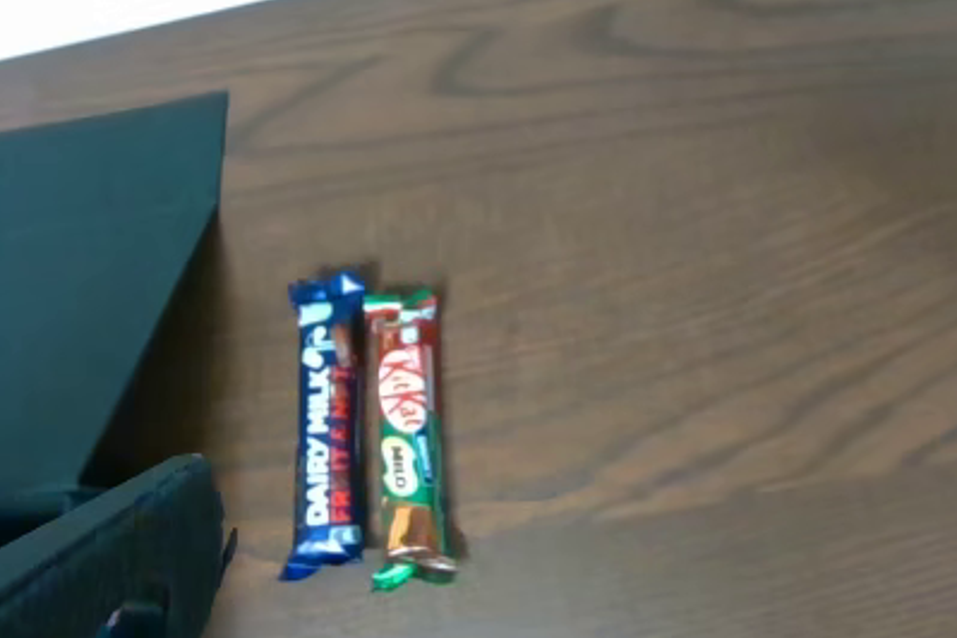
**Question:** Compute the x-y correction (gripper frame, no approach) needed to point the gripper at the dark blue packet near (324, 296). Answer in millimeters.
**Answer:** 139 millimeters to the left, 130 millimeters down

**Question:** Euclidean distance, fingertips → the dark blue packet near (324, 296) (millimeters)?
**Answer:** about 340 millimeters

